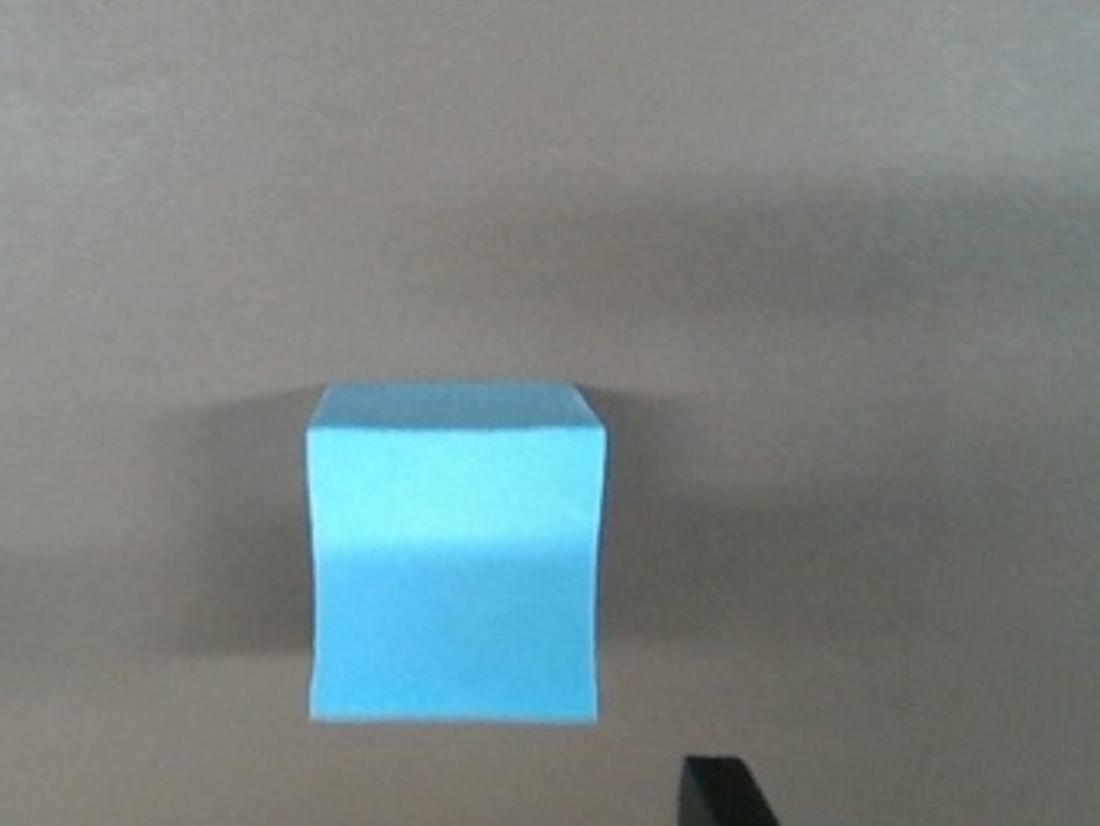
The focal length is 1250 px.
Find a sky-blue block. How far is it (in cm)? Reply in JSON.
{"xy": [456, 488], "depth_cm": 24.6}
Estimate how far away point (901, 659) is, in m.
0.31
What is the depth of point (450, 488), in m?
0.25
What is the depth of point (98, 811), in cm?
31.7
